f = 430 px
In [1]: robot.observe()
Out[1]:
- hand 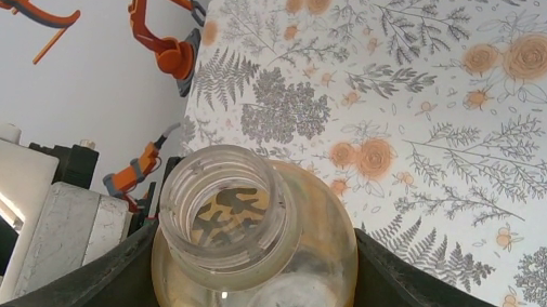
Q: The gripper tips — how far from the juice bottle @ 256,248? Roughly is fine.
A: 41 millimetres
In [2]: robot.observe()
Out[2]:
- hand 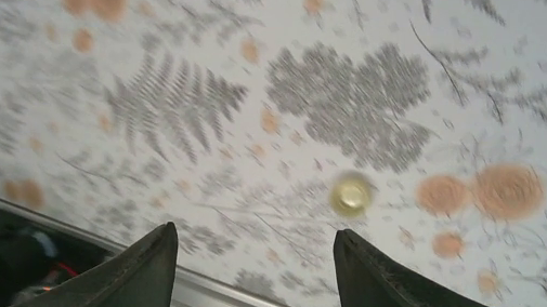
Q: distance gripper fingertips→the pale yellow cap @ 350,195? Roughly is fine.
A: 199 millimetres
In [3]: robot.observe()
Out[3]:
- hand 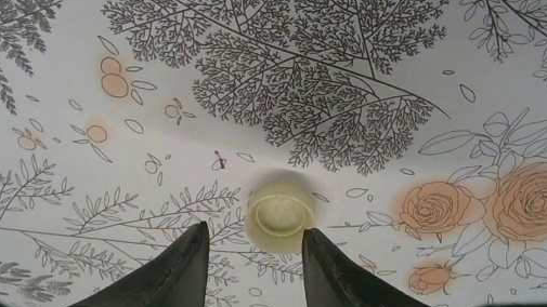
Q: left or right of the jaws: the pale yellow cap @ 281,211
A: right
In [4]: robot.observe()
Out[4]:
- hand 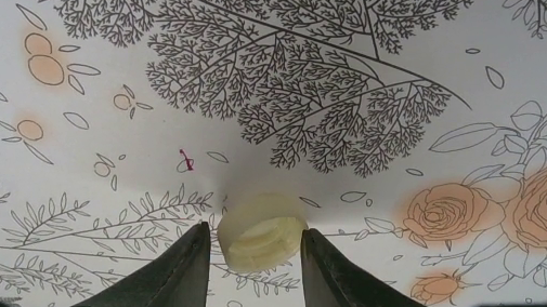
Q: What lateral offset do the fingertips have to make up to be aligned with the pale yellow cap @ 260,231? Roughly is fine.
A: right 2 millimetres
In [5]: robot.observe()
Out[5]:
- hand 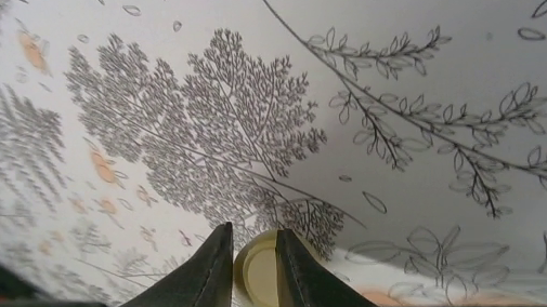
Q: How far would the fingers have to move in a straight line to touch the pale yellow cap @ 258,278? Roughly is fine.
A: 16 millimetres
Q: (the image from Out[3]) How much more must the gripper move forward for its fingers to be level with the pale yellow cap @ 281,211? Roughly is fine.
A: 30 millimetres
